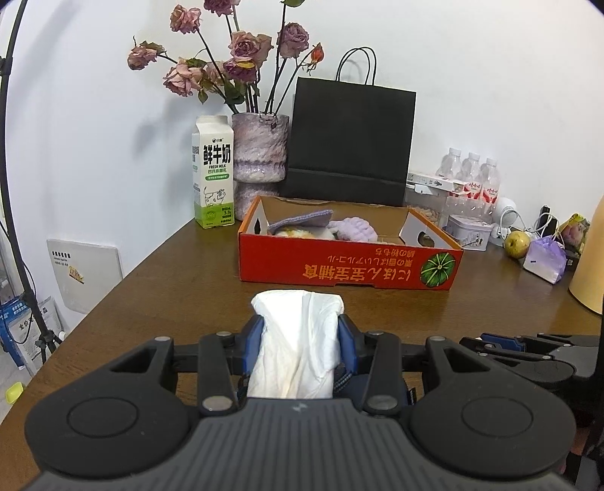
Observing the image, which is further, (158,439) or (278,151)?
(278,151)

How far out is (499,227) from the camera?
0.64 m

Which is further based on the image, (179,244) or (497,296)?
(179,244)

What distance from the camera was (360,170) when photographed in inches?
22.14

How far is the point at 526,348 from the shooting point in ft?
0.61

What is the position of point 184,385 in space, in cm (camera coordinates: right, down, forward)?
(-10.2, 11.7, 21.3)

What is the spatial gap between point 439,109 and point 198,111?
0.62 m

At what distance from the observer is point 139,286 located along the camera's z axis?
1.142 feet

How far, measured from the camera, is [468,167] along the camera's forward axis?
0.62m

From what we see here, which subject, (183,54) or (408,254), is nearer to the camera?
(408,254)

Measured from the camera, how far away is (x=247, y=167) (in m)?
0.56

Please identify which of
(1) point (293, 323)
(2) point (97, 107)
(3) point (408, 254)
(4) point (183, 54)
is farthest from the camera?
(2) point (97, 107)

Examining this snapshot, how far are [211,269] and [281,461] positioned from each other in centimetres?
39.6

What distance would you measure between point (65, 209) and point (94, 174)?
221 millimetres

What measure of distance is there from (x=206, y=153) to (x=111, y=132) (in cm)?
43.3

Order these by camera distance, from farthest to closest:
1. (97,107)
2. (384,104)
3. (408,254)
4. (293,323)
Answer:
(97,107) > (384,104) > (408,254) > (293,323)

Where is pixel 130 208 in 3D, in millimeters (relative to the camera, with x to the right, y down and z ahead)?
(-519, -131, 738)

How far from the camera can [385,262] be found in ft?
1.23

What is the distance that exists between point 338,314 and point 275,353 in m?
0.04

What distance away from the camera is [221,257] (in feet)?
1.48

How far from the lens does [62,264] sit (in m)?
0.82

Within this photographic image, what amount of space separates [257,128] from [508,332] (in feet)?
1.85

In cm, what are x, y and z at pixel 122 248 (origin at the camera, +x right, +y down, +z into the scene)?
(-58.7, -1.1, 79.3)
